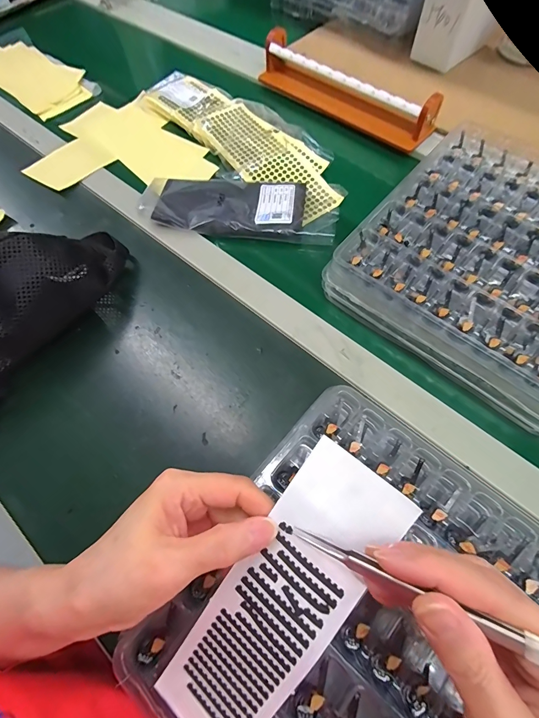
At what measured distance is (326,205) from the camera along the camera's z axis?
45.2 cm

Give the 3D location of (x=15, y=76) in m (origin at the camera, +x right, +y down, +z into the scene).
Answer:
(-0.468, -0.521, 0.624)

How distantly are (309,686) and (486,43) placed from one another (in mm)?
886

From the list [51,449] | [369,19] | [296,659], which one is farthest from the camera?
[369,19]

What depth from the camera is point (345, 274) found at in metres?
0.34

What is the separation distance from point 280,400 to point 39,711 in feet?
0.85

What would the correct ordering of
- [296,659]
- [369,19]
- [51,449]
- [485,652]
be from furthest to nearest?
[369,19] → [51,449] → [296,659] → [485,652]

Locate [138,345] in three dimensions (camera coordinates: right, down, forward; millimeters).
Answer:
(-144, -15, 373)

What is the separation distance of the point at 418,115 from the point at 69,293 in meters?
0.50

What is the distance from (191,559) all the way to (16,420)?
0.28 metres

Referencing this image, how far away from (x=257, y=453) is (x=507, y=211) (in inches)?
13.84

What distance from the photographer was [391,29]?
56.5 cm

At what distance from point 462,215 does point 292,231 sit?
0.18m

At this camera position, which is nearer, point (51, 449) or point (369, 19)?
point (51, 449)

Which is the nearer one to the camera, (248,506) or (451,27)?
(248,506)

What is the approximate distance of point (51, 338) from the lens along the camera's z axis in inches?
14.31

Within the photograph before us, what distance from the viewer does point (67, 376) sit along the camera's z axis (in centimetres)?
36.5

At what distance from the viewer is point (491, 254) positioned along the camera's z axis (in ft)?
1.09

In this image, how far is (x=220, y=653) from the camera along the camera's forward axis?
19.9 centimetres

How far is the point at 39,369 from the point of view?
0.36 meters

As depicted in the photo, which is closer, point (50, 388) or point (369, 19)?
point (50, 388)

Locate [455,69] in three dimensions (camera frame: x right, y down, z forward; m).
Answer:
(0.304, -0.473, 0.554)

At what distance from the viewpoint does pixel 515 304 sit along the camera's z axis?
1.008 feet
